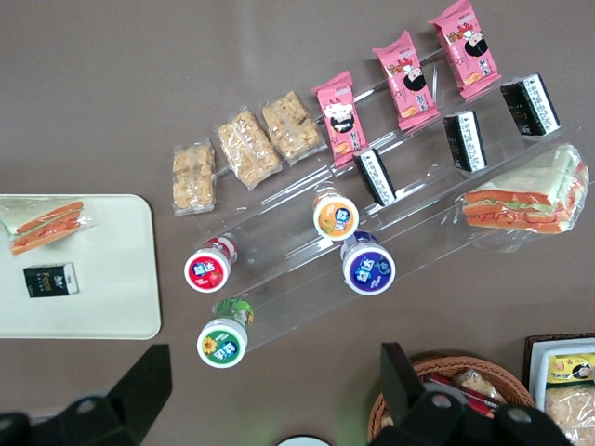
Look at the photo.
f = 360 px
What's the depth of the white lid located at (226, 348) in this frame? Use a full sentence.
From where the picture was taken, the white lid located at (226, 348) is about 40.4 cm away.

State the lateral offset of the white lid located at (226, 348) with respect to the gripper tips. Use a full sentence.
Centering the tool tip on the white lid located at (226, 348) calls for a sideways translation of 7.7 cm left.

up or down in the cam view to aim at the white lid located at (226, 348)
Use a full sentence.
To point straight at the white lid located at (226, 348), the robot's hand shifts in its camera picture down.

